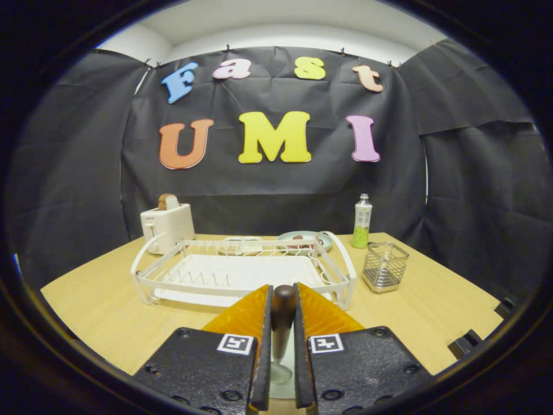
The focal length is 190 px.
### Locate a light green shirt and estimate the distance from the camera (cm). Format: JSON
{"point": null, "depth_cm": null}

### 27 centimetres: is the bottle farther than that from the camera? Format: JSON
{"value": true}

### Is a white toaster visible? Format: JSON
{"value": true}

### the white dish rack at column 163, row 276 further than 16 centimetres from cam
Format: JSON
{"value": true}

